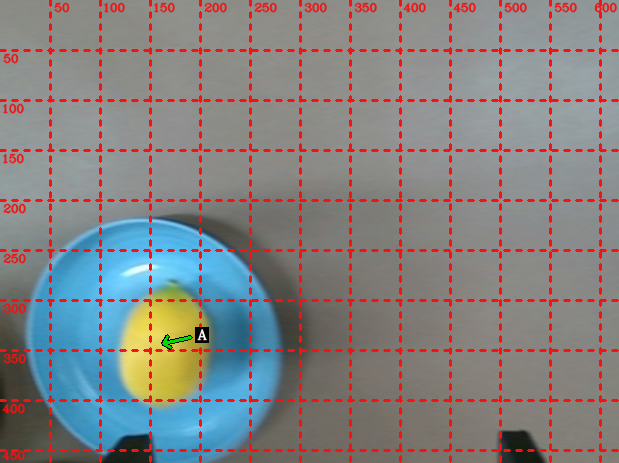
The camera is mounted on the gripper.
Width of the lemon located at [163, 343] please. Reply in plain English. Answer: The lemon located at [163, 343]: about 6.2 cm.
